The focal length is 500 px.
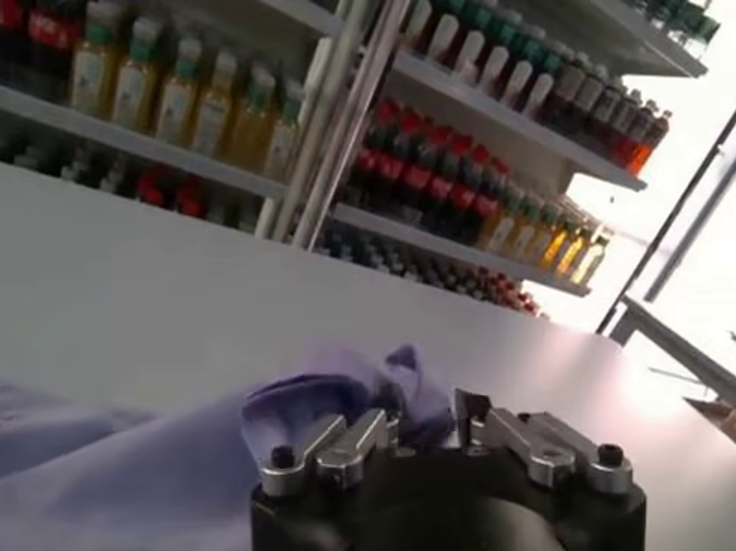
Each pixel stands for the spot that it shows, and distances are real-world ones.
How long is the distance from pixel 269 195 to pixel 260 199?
256mm

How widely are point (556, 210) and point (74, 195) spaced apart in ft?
3.894

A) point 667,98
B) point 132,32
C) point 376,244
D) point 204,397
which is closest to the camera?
point 204,397

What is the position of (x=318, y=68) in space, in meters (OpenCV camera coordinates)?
(-0.126, -0.535, 1.293)

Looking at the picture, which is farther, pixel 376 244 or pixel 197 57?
pixel 376 244

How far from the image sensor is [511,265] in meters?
1.357

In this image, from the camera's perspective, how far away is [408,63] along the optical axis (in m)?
1.088

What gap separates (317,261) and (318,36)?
909 mm

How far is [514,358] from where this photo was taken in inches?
24.03

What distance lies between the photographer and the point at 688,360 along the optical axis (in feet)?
3.761

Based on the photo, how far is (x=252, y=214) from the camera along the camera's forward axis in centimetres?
129.6

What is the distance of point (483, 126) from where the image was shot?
1.538 meters

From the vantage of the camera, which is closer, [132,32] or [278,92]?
[132,32]

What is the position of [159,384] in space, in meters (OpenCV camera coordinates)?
(-0.135, 0.071, 0.329)

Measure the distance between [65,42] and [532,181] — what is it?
1262 millimetres

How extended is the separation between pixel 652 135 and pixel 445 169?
0.648 metres

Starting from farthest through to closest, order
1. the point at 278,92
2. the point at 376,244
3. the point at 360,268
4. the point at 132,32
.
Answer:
the point at 376,244
the point at 278,92
the point at 132,32
the point at 360,268

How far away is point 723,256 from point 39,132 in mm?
2894

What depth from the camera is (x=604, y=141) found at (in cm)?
134.8

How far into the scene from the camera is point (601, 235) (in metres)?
1.431

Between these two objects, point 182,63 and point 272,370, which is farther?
point 182,63

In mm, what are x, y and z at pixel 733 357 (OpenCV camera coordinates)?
(948, 211, 1209)

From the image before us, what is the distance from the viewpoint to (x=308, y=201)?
1029 millimetres
